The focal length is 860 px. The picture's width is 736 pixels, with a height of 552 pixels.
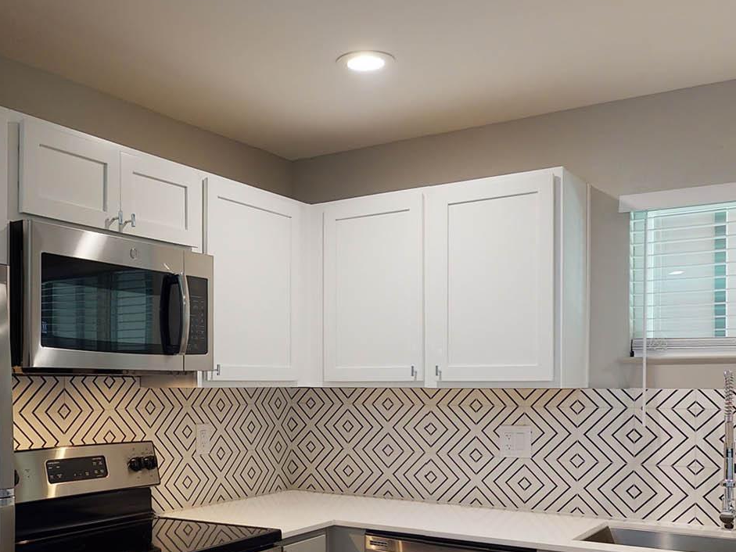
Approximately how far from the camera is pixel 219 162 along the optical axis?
3773 millimetres

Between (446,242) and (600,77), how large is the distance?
77cm

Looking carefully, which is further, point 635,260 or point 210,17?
point 635,260

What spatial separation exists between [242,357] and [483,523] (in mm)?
1073

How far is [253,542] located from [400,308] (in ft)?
3.84

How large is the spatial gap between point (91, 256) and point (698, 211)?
7.05 ft

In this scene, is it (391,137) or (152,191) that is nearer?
(152,191)

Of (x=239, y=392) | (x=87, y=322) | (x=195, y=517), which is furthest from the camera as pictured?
(x=239, y=392)

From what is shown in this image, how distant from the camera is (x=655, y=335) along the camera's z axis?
329cm

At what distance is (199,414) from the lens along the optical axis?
11.5 ft

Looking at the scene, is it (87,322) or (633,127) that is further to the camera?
(633,127)

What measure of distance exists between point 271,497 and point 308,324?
0.83 meters

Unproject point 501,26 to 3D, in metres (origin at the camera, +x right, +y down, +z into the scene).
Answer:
(0.38, -0.72, 2.73)

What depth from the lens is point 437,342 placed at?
3.33 metres

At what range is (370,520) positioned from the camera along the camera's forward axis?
3108mm

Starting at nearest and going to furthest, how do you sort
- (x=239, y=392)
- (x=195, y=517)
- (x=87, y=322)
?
(x=87, y=322)
(x=195, y=517)
(x=239, y=392)

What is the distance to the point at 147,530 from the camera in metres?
2.78

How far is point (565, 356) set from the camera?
3.10 meters

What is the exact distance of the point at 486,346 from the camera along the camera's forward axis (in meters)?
3.22

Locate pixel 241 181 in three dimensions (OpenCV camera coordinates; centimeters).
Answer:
(-57, -40, 387)

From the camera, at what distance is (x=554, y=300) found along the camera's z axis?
3.11 metres

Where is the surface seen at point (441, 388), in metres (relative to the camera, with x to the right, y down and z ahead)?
(0.28, 0.46, 3.45)

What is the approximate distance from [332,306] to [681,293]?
1327 mm
